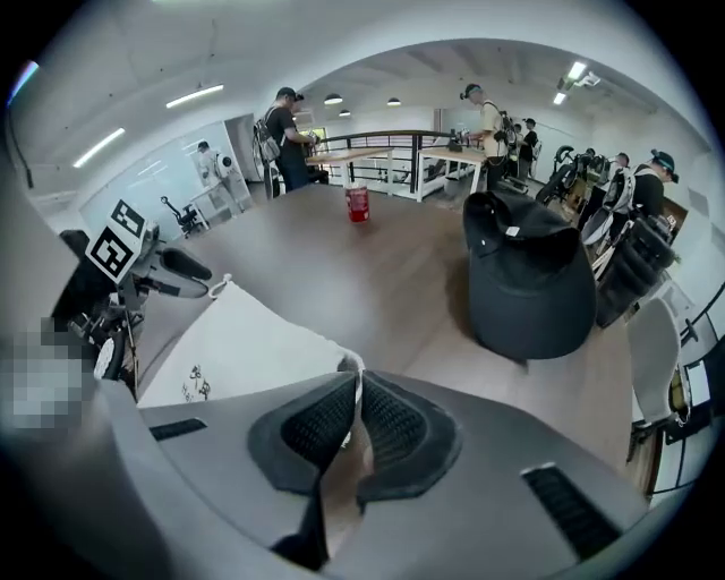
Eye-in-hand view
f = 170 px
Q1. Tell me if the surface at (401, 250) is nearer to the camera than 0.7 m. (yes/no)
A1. Yes

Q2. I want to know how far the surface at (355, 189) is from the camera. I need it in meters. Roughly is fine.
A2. It's about 0.34 m away.

